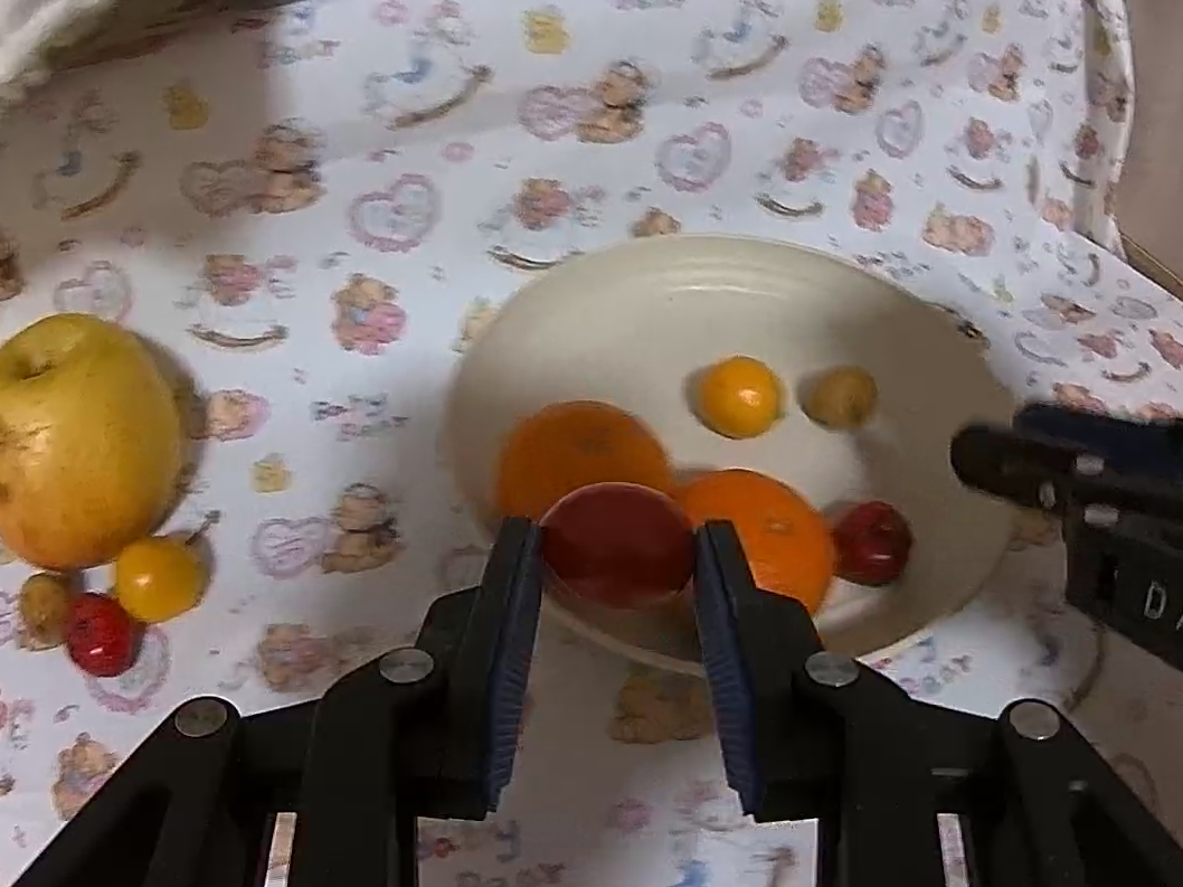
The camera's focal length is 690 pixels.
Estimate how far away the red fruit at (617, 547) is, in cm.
12.9
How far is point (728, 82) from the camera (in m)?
0.277
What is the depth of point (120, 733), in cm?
14.9
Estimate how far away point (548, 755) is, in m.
0.161
